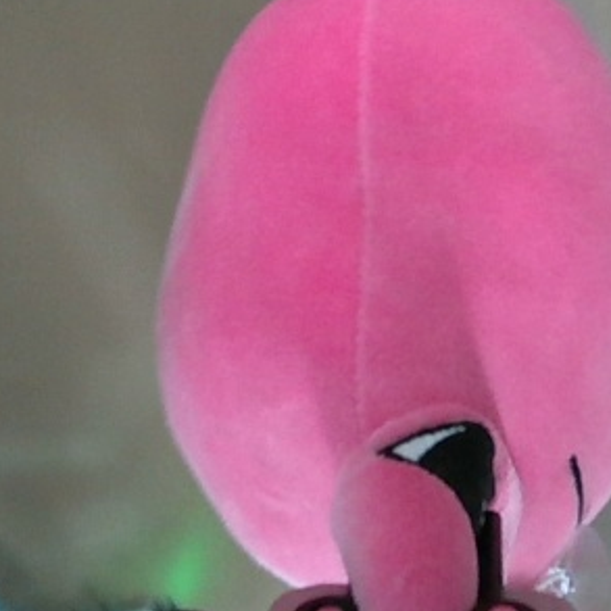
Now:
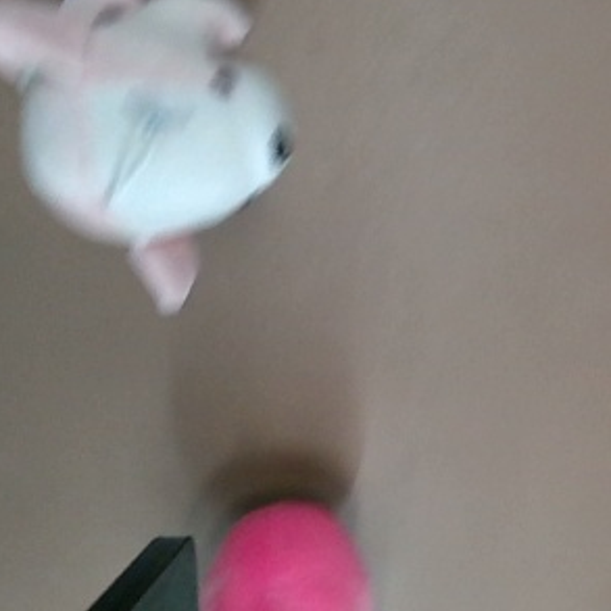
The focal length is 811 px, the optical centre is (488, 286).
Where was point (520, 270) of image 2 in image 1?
out of view
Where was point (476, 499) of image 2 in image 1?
out of view
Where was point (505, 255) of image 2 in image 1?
out of view
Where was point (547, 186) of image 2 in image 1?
out of view
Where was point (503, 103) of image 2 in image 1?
out of view
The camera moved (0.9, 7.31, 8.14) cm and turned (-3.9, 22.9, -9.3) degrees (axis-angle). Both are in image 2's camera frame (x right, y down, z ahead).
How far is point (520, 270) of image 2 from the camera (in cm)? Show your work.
Match in image 1: out of view, so can't triangulate
Depth by eye ≈ 63.5 cm
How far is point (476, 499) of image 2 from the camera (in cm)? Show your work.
Match in image 1: out of view, so can't triangulate
Depth by eye ≈ 81.5 cm
